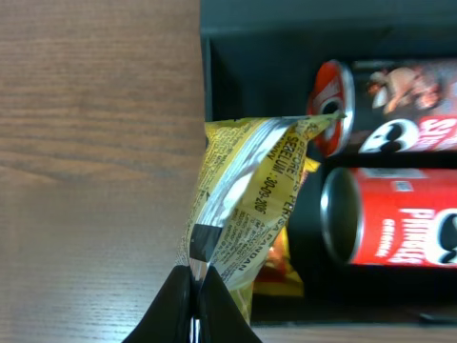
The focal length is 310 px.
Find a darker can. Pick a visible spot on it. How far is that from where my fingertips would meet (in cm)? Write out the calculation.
Where the fingertips would meet: at (190, 281), depth ≈ 9.5 cm
Darker can: at (417, 104), depth ≈ 19.7 cm
Forward = object depth - fingertip depth = 19.7 - 9.5 = 10.2 cm
Right of the fingertips ≈ 14.5 cm
Down from the fingertips ≈ -7.7 cm
Straight-line distance = √(forward² + right² + down²) = √(10.2² + 14.5² + (-7.7)²) = 19.3 cm
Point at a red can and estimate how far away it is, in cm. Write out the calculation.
Pixel: (409, 217)
Opposite edges: (407, 265), (408, 169)
Apparent size = √((408 - 407)² + (265 - 169)²) = 96 px
Physical size ≈ 6.2 cm
Depth = focal length · physical size / apparent size = 310 · 6.2 / 96 = 20.0 cm
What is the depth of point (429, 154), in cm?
23.1
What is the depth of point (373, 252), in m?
0.191
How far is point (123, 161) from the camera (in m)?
0.275
